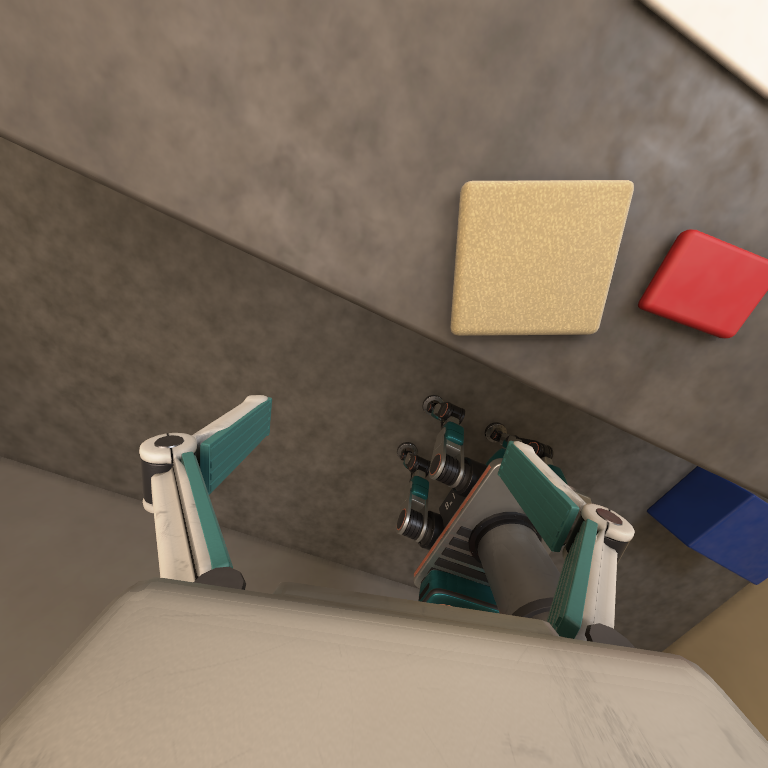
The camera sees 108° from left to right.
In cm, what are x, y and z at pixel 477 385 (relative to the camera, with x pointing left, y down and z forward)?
(-40.8, 0.7, 119.8)

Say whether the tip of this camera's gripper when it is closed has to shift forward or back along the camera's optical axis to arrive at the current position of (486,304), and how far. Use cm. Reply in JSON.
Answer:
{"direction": "forward", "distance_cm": 14.7}

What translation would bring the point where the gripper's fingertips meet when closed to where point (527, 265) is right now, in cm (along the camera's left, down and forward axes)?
(-15.5, -16.3, 13.4)

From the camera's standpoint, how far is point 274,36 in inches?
10.00

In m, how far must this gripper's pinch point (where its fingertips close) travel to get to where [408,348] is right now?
0.99

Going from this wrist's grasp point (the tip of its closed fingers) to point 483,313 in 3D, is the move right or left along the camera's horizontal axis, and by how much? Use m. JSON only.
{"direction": "right", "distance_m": 0.113}

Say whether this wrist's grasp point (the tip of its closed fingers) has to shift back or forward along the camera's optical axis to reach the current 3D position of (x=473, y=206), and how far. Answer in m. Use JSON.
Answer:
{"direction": "forward", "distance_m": 0.114}

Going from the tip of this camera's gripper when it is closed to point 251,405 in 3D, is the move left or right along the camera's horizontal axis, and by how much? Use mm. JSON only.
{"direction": "left", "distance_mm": 73}

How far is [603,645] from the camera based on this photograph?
0.05 meters

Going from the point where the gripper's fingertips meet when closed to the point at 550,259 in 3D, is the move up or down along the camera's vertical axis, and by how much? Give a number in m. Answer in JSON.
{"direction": "up", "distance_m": 0.169}

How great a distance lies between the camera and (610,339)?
0.35 metres

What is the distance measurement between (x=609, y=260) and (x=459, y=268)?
6.47 inches

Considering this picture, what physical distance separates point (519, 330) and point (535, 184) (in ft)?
0.48

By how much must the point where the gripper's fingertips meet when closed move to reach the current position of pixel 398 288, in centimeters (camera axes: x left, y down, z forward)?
(-1.4, -14.7, 15.9)

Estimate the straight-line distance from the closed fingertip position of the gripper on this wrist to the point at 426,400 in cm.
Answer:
104.3

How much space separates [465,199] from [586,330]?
20.7 centimetres

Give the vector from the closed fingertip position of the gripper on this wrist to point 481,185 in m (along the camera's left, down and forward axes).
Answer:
(-0.096, -0.234, 0.109)

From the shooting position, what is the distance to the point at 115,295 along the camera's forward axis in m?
1.06

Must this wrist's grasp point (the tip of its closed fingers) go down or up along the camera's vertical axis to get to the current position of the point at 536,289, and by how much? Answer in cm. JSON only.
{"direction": "up", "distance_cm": 14.0}

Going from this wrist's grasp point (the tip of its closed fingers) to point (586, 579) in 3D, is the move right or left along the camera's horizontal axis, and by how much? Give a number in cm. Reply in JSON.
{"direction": "right", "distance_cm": 5.6}
